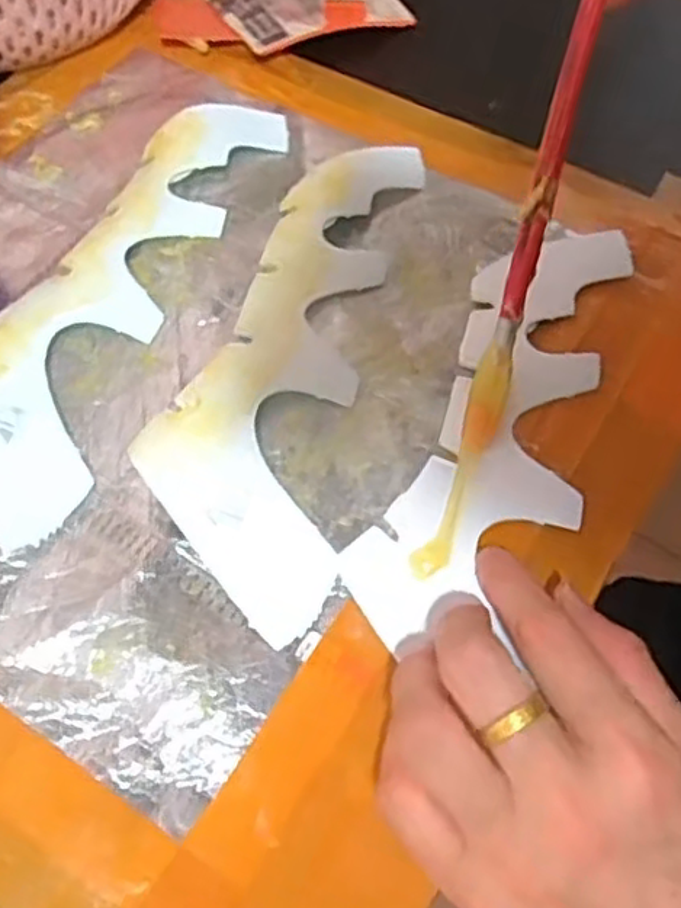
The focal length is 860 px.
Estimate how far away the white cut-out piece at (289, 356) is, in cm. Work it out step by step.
Edge pixels: (382, 146), (272, 649)
True span ≈ 20.3 cm
Span in the image = √((382 - 272)² + (649 - 146)²) = 515 px
Depth = focal length · true span / span in the image = 860 · 20.3 / 515 = 33.9 cm
